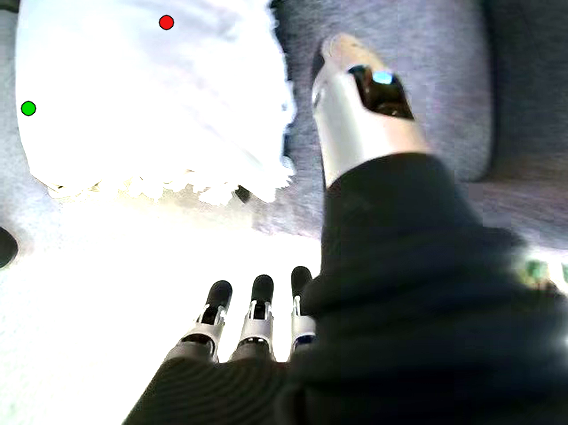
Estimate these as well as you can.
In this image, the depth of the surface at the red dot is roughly 21.4 centimetres.
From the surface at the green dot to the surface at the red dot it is 19.2 centimetres.
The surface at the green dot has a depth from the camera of 28.6 centimetres.
